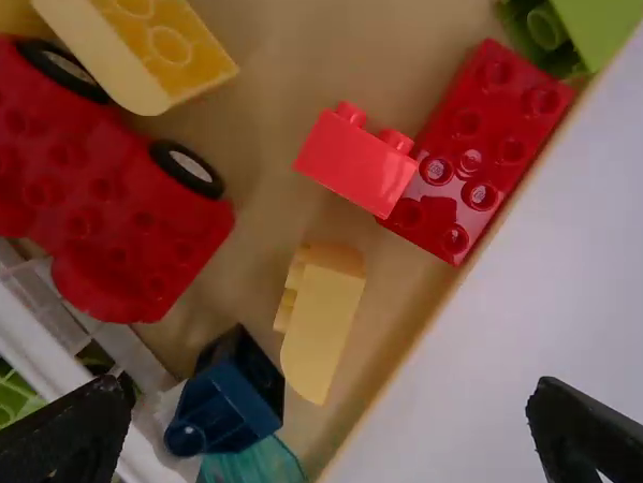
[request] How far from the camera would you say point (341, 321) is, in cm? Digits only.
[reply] 13.5
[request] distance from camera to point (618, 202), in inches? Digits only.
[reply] 6.0
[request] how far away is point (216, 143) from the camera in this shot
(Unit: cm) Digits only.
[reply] 15.2
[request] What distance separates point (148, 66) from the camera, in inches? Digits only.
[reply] 4.6
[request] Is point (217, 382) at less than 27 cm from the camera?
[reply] yes
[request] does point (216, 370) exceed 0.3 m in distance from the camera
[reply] no
